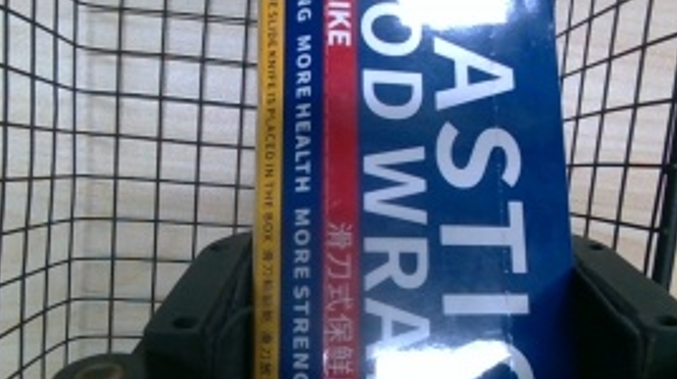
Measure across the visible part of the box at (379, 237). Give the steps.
Actual span ≈ 4.7 cm
Opposite edges: (256, 237), (569, 237)
Apparent span = 569 − 256 = 313 px
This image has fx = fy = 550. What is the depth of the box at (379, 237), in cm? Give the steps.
Distance = focal length × actual span ÷ apparent span = 550 × 4.7 ÷ 313 = 8.3 cm
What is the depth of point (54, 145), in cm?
15.6
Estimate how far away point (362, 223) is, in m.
0.080
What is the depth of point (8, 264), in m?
0.172
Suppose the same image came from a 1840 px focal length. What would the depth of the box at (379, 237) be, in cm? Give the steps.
Distance = focal length × actual span ÷ apparent span = 1840 × 4.7 ÷ 313 = 27.6 cm
